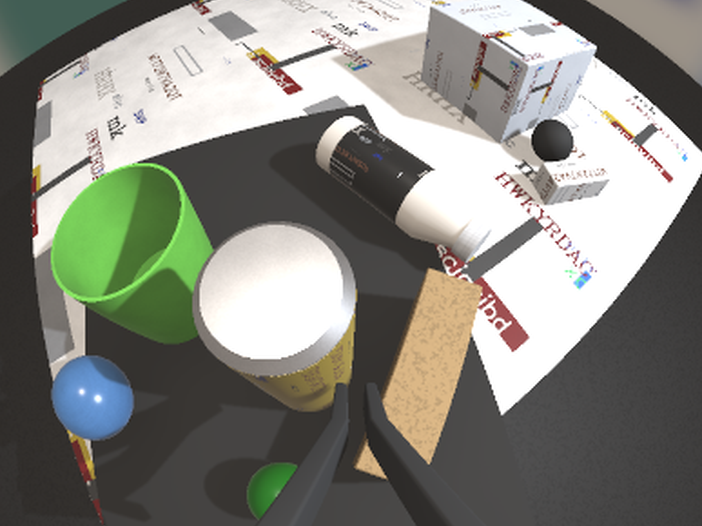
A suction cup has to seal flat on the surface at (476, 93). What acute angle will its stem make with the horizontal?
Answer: Roughly 0°
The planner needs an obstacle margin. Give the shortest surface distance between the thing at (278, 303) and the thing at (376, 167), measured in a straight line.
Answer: Roughly 3.4in
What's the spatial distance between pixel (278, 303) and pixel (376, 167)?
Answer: Roughly 6.5in
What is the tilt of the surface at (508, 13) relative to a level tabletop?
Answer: Roughly 0°
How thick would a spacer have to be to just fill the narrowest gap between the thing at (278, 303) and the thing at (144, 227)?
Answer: Roughly 1.7in
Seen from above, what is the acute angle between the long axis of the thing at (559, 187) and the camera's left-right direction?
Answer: Roughly 14°
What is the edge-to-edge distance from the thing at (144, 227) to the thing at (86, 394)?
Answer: Roughly 1.0in
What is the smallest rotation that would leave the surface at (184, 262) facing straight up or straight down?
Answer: Roughly 88°
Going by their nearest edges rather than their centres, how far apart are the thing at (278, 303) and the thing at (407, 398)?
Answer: Roughly 0.8in
